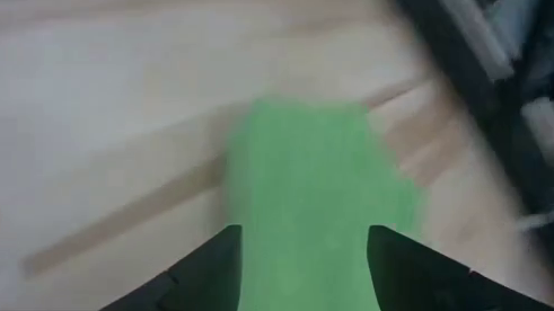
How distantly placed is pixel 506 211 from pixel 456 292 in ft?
1.29

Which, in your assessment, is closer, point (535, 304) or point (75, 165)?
point (535, 304)

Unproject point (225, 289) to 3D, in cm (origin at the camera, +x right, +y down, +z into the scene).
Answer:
(-1.1, 2.9, 7.8)

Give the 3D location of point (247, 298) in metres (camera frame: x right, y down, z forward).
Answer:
(-0.017, 0.080, 0.200)

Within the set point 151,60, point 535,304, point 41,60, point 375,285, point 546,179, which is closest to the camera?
point 535,304

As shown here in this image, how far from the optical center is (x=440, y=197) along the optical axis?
0.34m

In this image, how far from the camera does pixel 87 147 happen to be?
0.652 feet

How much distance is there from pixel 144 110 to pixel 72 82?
4.2cm

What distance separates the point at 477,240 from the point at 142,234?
12.15 inches

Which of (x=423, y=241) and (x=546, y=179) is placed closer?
(x=423, y=241)

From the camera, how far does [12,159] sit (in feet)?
0.58

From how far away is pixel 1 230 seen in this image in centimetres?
16.3

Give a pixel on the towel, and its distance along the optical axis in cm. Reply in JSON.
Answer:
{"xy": [316, 219], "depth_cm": 24.5}

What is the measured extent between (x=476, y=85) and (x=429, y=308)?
399mm

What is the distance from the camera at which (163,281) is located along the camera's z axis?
67mm

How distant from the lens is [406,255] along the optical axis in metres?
0.08

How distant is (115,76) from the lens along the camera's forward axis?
8.81 inches

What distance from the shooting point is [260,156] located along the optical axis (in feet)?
0.81
